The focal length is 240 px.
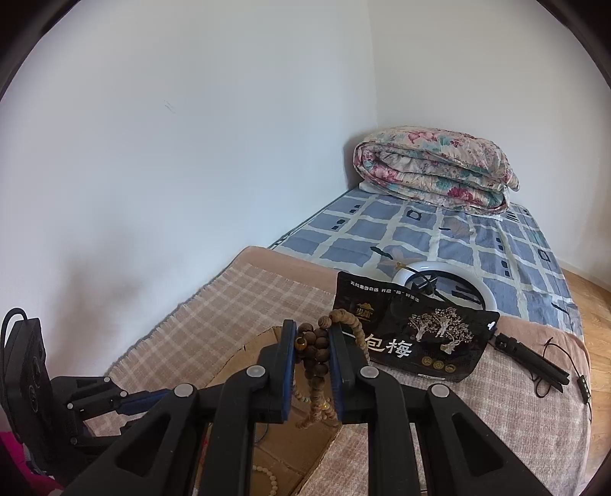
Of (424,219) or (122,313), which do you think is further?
(424,219)

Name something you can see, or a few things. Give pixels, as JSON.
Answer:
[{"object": "ring light", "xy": [443, 282]}, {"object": "long brown wooden bead necklace", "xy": [318, 359]}]

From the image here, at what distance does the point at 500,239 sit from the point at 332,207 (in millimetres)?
683

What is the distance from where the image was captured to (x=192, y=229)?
475mm

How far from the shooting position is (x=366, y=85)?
0.965 metres

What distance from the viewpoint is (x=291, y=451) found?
23.8 cm

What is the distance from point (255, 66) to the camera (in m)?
0.434

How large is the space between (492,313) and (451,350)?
82 mm

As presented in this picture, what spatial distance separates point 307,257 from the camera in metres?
0.639

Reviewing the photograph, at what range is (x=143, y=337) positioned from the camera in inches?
16.29

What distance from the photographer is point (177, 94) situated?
1.049ft

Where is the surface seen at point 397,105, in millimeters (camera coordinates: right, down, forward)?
(532, -950, 1088)

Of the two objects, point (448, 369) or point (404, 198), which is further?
point (404, 198)

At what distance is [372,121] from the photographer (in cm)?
113.8

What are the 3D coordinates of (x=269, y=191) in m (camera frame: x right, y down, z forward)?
(-0.112, -0.214, 0.650)

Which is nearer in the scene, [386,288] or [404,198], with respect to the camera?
[386,288]

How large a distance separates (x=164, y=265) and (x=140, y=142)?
26.0 cm

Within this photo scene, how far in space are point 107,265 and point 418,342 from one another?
0.541m
